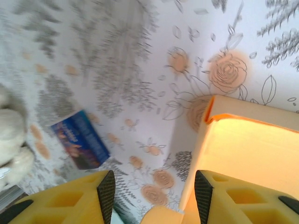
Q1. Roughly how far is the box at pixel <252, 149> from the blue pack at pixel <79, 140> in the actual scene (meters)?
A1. Roughly 0.184 m in a straight line.

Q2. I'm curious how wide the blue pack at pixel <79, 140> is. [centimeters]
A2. Somewhere near 4.9 cm.

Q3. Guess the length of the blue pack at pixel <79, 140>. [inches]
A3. Estimated 2.8 in.

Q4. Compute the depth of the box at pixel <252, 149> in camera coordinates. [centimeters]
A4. It's about 15.0 cm away.

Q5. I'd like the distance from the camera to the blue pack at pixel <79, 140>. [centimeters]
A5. That's 22.0 cm.

